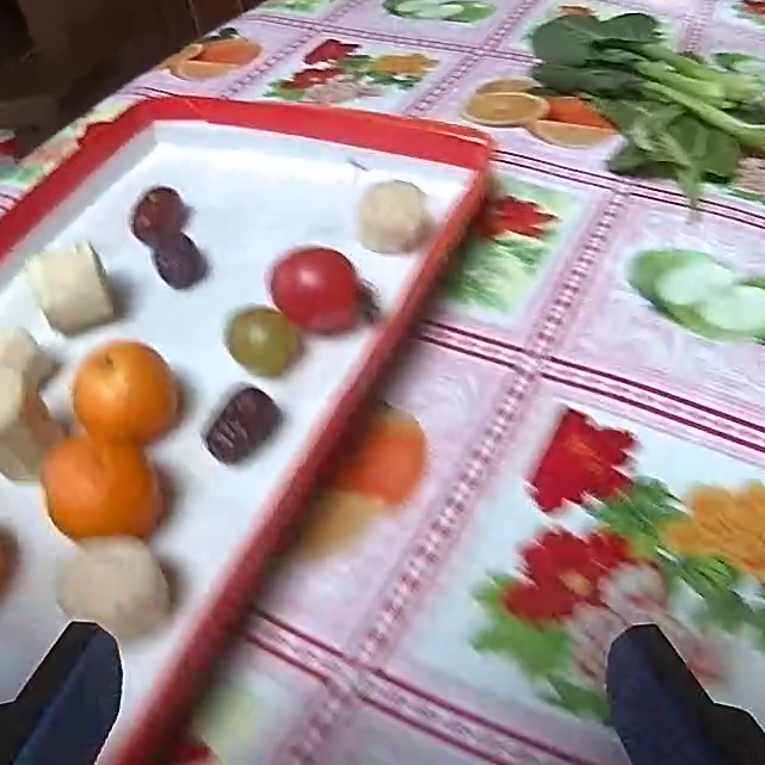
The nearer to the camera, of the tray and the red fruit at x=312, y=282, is the red fruit.
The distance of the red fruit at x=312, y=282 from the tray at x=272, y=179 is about 11.5 cm.
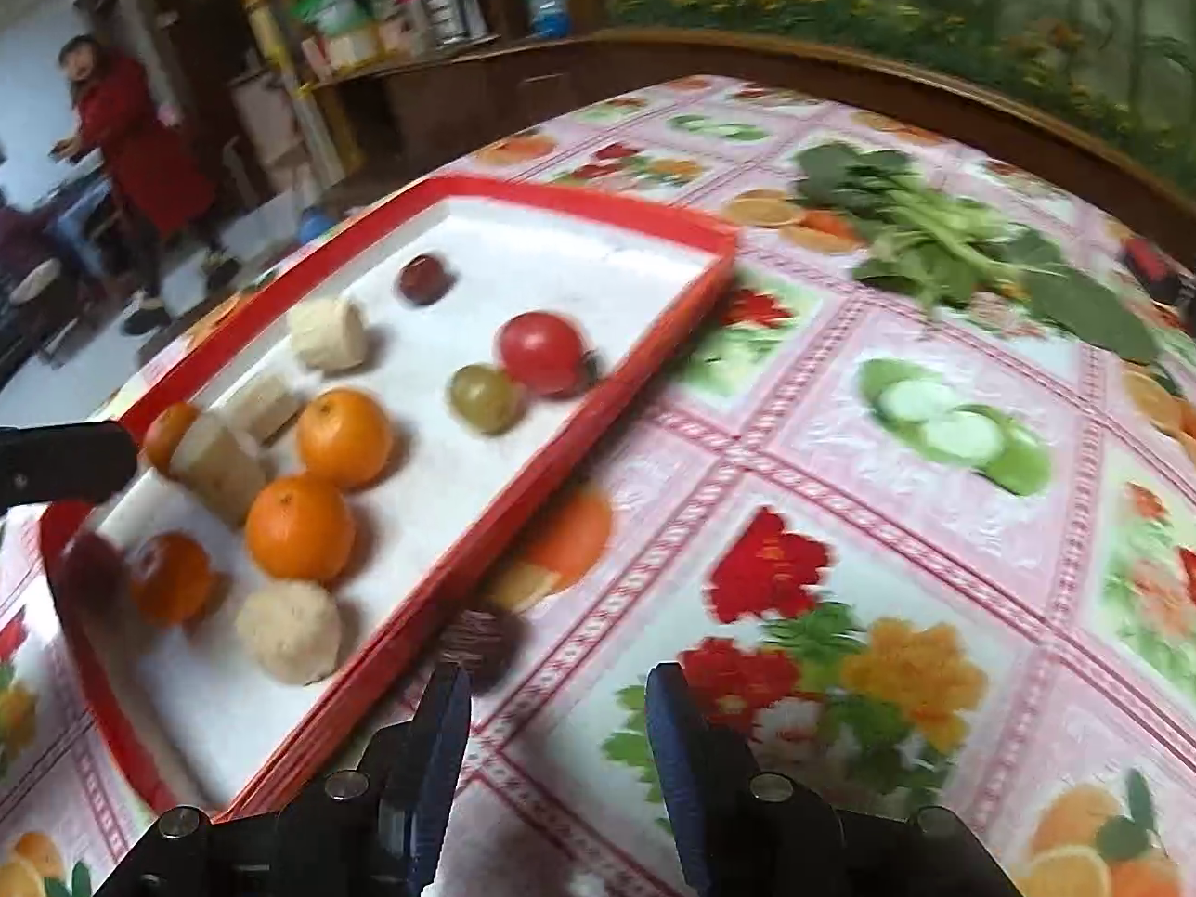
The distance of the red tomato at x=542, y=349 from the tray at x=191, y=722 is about 17.3 cm.
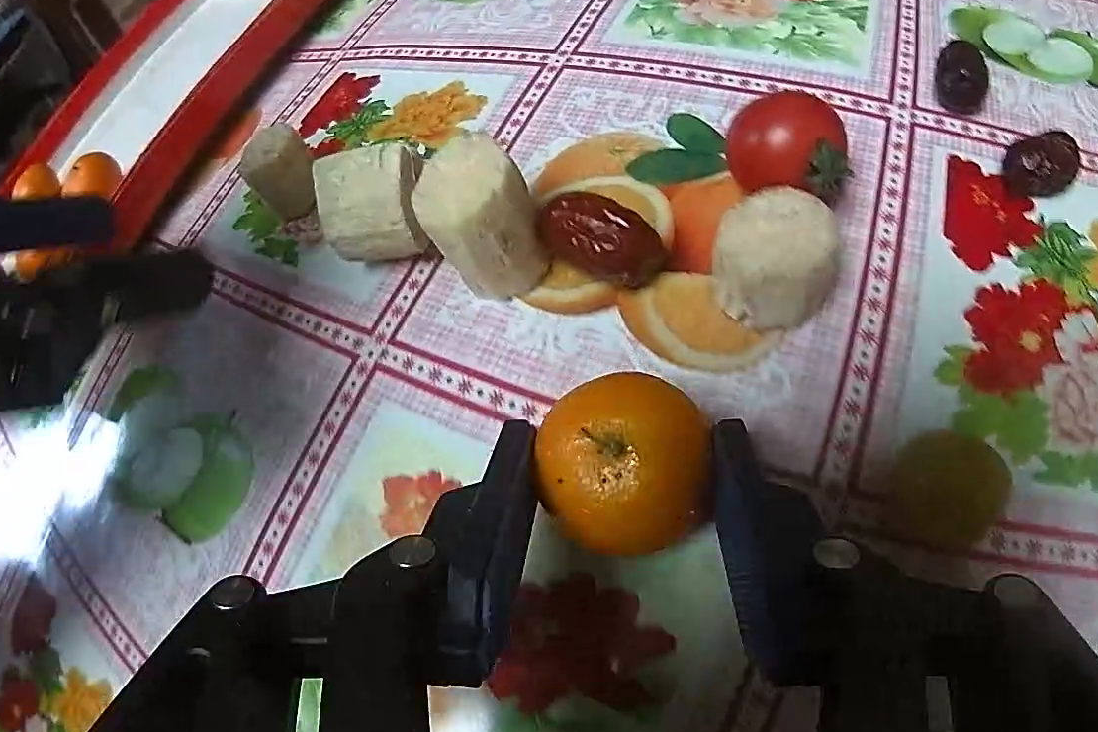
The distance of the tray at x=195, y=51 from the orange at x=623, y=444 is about 38.8 cm.
